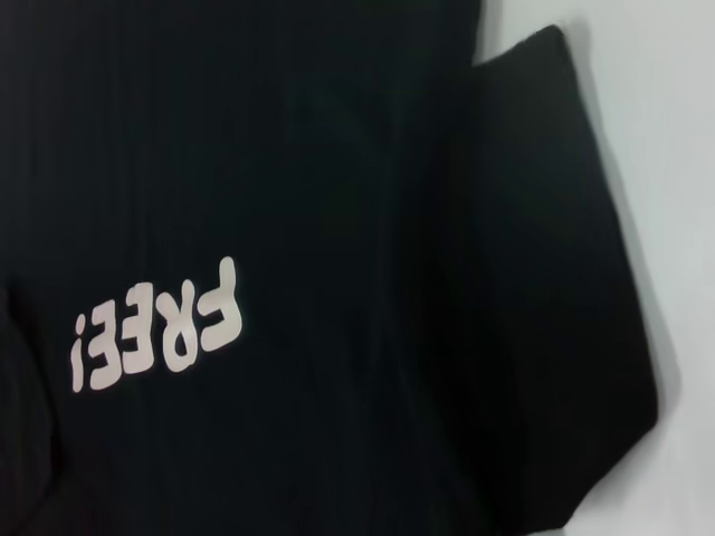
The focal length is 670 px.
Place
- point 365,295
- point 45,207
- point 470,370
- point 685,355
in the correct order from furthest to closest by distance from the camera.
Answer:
1. point 45,207
2. point 365,295
3. point 470,370
4. point 685,355

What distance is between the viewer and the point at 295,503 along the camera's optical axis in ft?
1.015

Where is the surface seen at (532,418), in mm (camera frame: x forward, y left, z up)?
(240, -59, -52)

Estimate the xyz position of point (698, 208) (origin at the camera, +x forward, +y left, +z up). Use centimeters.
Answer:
(21.6, -10.5, 2.0)

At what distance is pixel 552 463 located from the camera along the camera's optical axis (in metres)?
0.235

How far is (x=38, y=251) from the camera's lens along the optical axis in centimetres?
50.8

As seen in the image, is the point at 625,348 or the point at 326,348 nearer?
the point at 625,348

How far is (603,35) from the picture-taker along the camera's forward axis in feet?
0.798

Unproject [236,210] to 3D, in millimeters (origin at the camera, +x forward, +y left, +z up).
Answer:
(363, 69, 32)

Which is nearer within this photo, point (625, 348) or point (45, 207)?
point (625, 348)

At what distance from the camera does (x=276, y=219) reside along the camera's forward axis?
1.120 ft

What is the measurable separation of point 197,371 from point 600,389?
0.726ft

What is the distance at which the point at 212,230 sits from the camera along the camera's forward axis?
374 millimetres

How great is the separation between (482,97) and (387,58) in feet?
0.199

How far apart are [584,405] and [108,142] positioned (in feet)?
1.190

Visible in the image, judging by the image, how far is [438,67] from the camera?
0.268 meters

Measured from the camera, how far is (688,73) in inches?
8.77

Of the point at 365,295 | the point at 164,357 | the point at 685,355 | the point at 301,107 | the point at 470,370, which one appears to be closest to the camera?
the point at 685,355

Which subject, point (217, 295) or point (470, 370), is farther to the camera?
point (217, 295)

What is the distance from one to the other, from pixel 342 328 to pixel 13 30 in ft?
1.543

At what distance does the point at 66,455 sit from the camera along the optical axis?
1.463 feet

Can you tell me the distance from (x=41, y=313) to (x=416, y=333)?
1.138ft

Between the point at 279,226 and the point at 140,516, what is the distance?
0.187 meters
